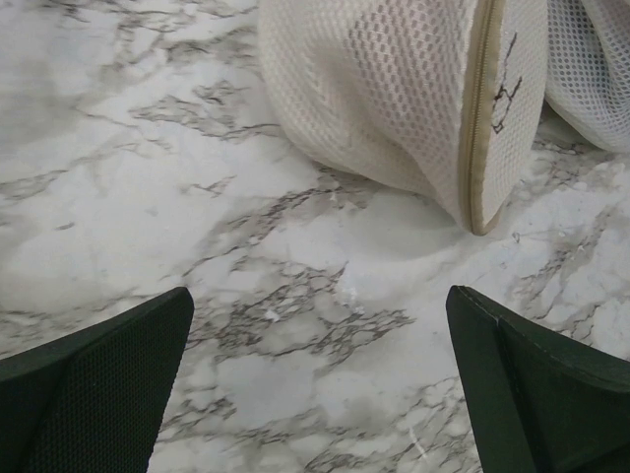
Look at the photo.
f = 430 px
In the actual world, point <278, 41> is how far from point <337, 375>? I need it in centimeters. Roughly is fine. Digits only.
20

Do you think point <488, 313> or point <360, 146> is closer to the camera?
point <488, 313>

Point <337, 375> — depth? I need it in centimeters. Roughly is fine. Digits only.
26

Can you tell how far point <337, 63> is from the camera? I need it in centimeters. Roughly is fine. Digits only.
21

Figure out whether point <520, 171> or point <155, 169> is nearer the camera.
point <155, 169>

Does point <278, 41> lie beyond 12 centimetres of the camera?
yes

